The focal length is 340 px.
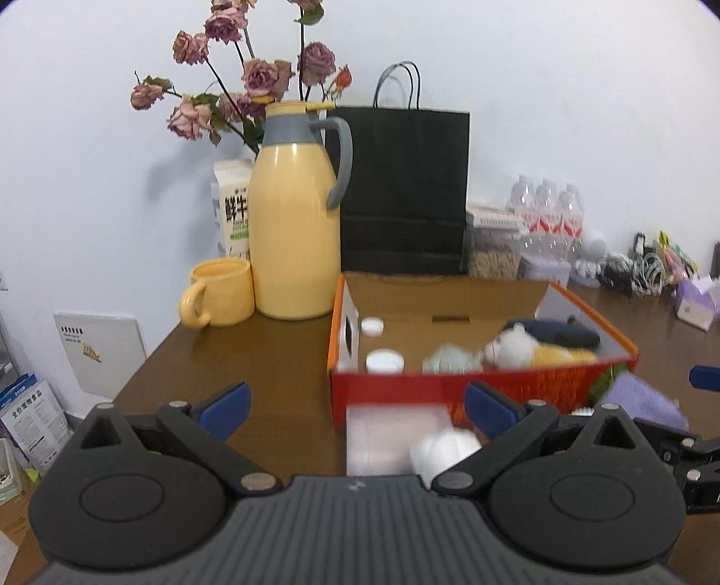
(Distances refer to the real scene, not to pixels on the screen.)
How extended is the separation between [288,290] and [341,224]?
0.593 ft

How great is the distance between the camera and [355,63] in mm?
556

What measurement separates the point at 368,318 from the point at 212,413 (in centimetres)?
38.3

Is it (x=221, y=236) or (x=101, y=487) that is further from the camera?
(x=221, y=236)

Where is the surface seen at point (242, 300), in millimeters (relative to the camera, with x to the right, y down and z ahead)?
(-169, 0, 470)

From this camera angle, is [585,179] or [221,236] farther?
[585,179]

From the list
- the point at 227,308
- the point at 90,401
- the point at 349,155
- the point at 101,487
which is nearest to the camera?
the point at 101,487

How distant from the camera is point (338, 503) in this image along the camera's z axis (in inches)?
2.09

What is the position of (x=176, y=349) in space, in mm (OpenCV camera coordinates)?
(-243, 66, 400)

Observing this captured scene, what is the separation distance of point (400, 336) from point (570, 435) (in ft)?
1.208

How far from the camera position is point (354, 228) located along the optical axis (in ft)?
1.924

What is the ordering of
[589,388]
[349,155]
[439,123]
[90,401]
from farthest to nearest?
1. [90,401]
2. [439,123]
3. [349,155]
4. [589,388]

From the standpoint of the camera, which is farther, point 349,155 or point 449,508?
point 349,155

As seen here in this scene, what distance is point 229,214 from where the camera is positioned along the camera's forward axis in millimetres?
507

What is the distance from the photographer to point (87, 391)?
0.914m

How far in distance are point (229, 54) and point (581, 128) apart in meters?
0.807

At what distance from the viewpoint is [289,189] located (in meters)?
0.419

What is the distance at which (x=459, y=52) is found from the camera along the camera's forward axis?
53.5 cm

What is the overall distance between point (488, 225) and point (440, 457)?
17.14 inches

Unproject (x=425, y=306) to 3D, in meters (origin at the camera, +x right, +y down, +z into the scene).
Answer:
(0.097, 0.009, 0.479)

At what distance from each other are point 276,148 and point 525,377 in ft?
1.323

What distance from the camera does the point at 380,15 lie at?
0.505 metres

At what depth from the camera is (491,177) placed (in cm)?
64.4
